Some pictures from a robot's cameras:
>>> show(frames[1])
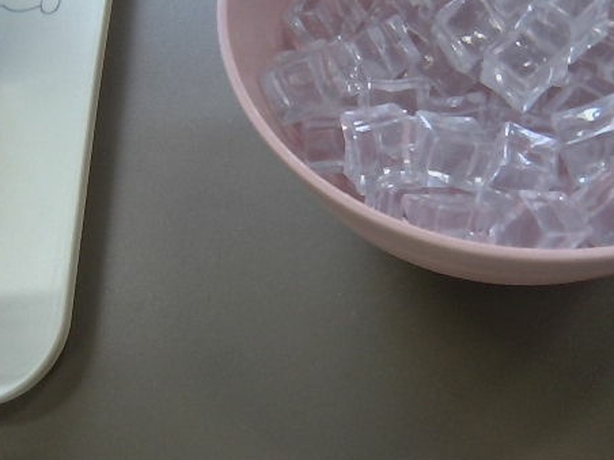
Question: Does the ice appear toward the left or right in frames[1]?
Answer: Right

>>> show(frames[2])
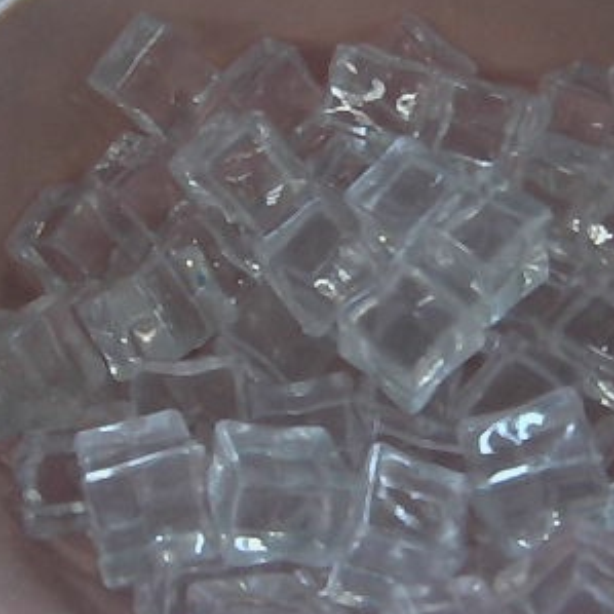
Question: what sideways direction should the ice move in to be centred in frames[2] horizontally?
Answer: Left

